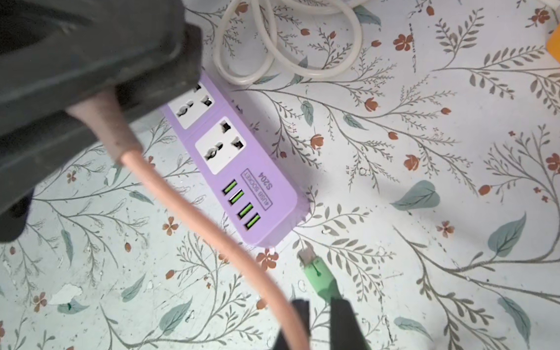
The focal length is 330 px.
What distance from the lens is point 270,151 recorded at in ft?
0.94

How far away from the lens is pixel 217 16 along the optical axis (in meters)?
0.34

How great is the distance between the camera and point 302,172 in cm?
27.3

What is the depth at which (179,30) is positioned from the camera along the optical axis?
0.238 feet

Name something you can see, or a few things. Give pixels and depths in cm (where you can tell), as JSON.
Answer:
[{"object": "green plug", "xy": [319, 276], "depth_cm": 24.9}, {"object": "pink cable", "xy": [174, 200]}]

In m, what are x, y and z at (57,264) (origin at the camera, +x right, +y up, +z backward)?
(-0.196, -0.072, -0.335)

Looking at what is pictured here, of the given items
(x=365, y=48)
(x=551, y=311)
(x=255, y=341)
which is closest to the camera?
(x=551, y=311)

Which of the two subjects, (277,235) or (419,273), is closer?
(419,273)

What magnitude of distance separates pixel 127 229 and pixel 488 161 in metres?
0.30

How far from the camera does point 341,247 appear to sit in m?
0.25

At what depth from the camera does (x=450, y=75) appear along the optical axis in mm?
247

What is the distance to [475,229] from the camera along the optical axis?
0.723ft

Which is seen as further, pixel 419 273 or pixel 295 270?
pixel 295 270

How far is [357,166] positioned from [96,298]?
241mm

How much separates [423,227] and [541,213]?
7.7cm

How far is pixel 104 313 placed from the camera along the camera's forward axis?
12.04 inches

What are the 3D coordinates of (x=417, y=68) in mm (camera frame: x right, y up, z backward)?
(115, 83, -258)

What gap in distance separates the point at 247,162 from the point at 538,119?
0.715ft
